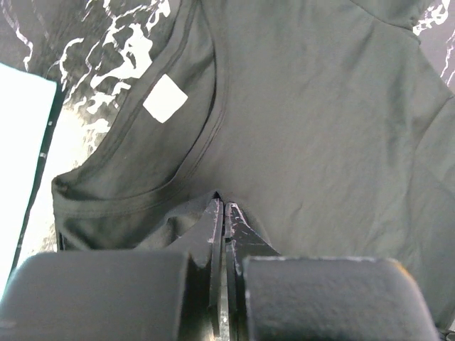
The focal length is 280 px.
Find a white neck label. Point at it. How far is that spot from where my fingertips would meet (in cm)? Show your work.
Where the fingertips would meet: pixel (225, 209), depth ≈ 14.9 cm
White neck label: pixel (166, 99), depth ≈ 23.3 cm
Forward = object depth - fingertip depth = 23.3 - 14.9 = 8.4 cm
Right of the fingertips ≈ -5.1 cm
Down from the fingertips ≈ -8.2 cm
Total distance = sqrt(forward^2 + right^2 + down^2) = sqrt(8.4^2 + (-5.1)^2 + (-8.2)^2) = 12.8 cm
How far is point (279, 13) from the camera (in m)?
0.256
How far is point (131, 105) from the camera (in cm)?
22.4
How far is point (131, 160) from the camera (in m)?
0.231
